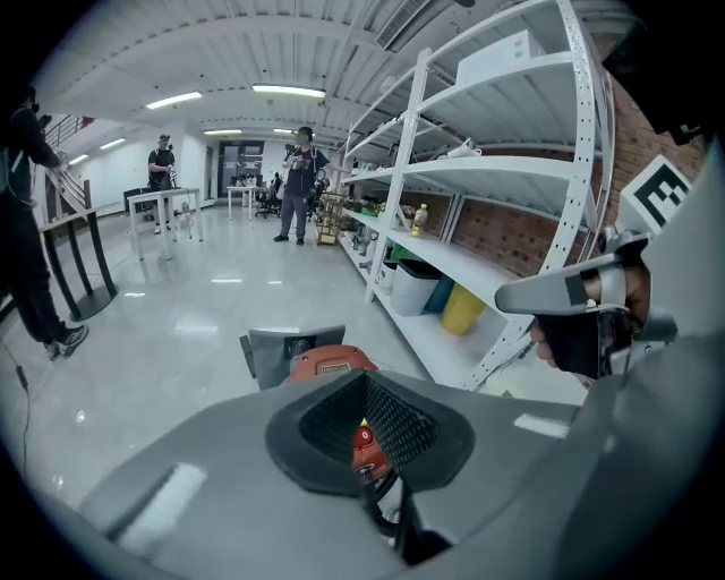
From point (250,211), how far is point (310,187)?
A. 7.2 ft
B. 3.4 ft
C. 0.8 ft
D. 1.6 ft
A
How much farther from the camera is point (250,211) than point (262,291)?
A. 4.4 ft
B. 7.0 ft
B
nearer the camera? point (241,318) or point (204,222)
A. point (204,222)
B. point (241,318)
B
